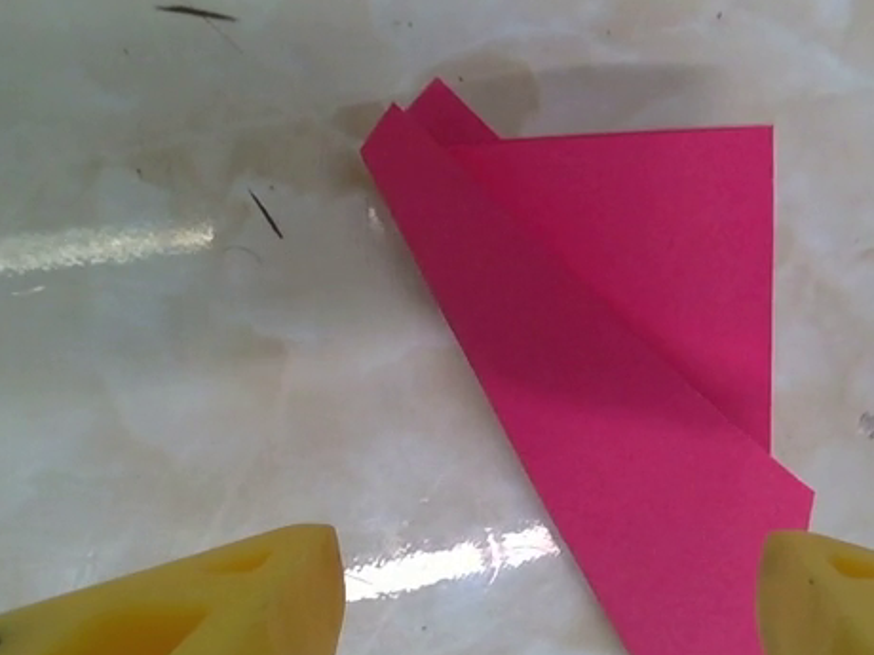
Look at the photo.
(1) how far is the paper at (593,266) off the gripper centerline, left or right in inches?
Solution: Right 0.3 inches
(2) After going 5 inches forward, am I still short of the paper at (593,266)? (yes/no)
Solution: No
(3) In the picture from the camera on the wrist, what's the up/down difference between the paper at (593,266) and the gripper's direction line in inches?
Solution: Up 0.6 inches
